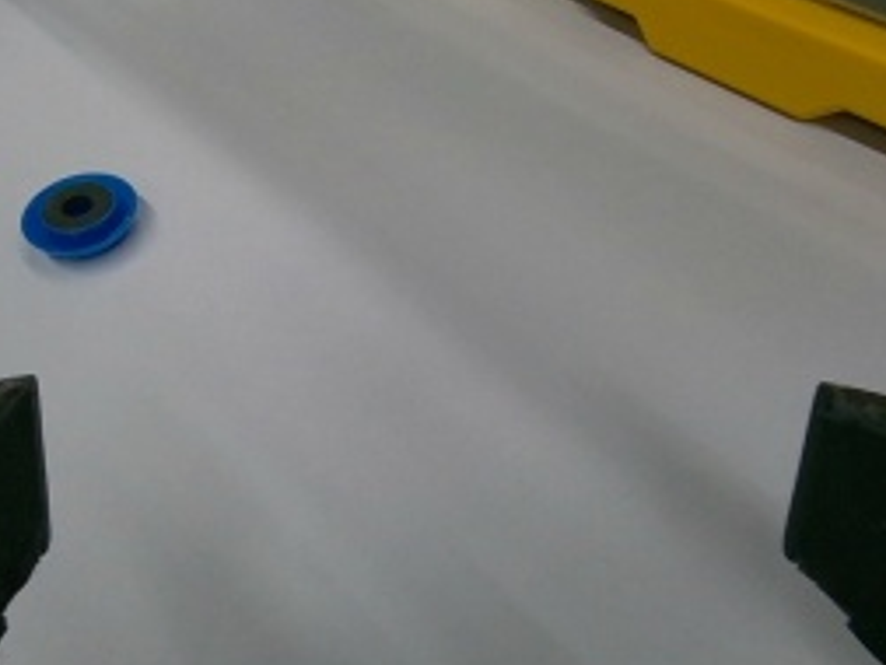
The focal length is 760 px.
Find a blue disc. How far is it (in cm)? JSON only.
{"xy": [78, 215], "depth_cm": 19.5}
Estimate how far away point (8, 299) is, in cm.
18.5
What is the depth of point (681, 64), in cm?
22.5
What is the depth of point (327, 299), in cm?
17.8
